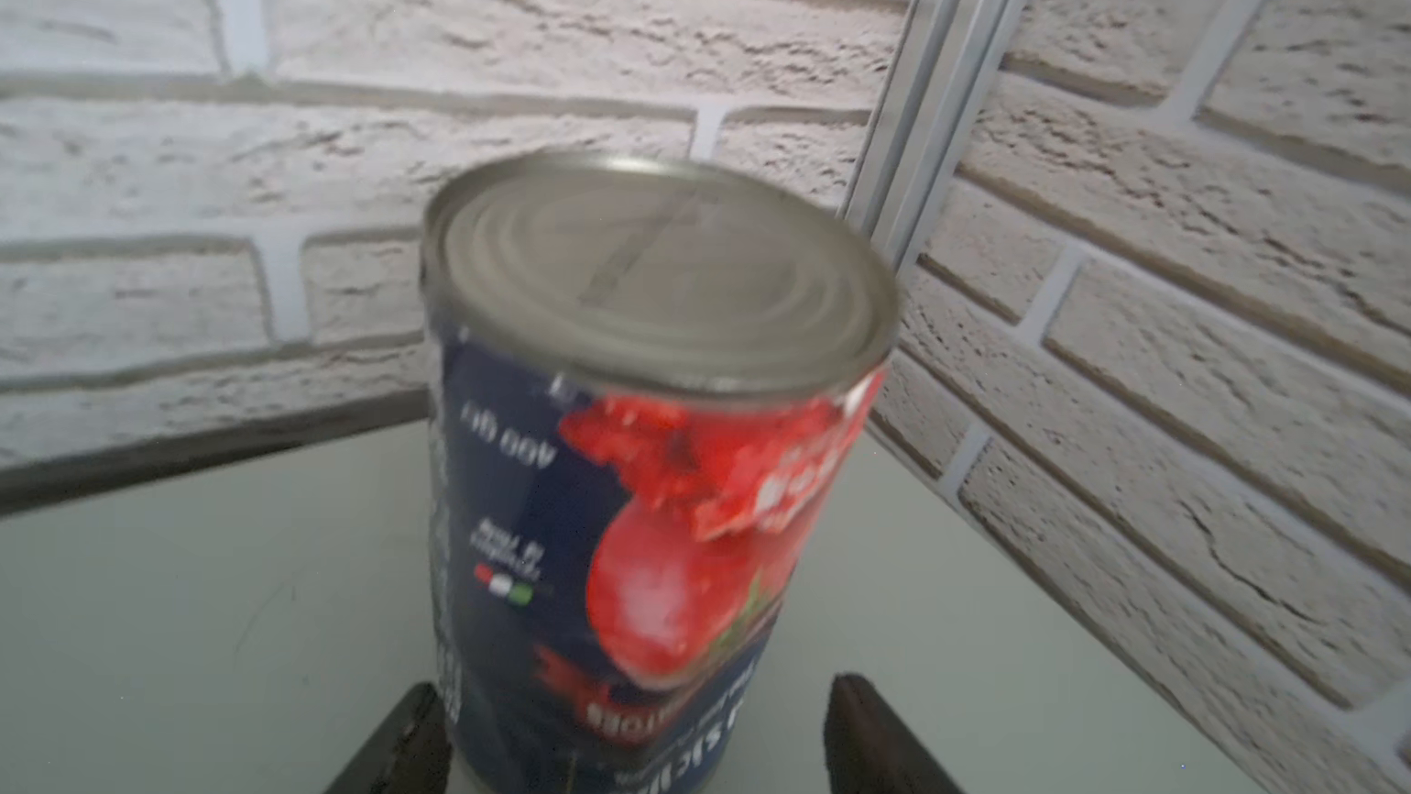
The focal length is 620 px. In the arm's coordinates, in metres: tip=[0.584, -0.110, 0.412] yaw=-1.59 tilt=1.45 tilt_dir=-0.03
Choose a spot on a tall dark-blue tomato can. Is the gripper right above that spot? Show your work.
Tall dark-blue tomato can: at (629, 509)
Spot straight below the gripper: (629, 711)
Gap right in the image ~ -0.004 m
Gap up in the image ~ 0.003 m
Image right, in the arm's axes = (cos(yaw), sin(yaw)) = (cos(-1.59), sin(-1.59)) = (-0.019, -1.000)
Image up, in the arm's axes = (-sin(yaw), cos(yaw)) = (1.000, -0.019)
Move = gap right * image right + gap up * image up = -0.004 * (-0.019, -1.000) + 0.003 * (1.000, -0.019) = (0.003, 0.004) m
Target = tip + move = (0.584, -0.110) + (0.003, 0.004) = (0.587, -0.106) m
Length of the move = sqrt(0.003**2 + 0.004**2) = 0.005 m
Lined up (within 0.02 m)? 0.005 < 0.02, so yes
